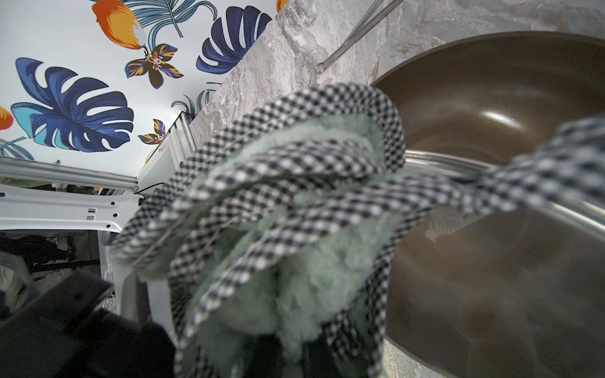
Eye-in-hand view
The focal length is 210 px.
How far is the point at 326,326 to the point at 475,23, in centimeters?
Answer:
40.7 cm
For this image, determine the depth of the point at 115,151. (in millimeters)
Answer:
701 mm
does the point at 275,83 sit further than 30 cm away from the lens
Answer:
yes
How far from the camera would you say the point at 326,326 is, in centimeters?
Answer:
7.2 cm
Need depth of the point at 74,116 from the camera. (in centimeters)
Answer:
56.4 cm
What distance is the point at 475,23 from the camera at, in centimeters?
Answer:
28.8 cm
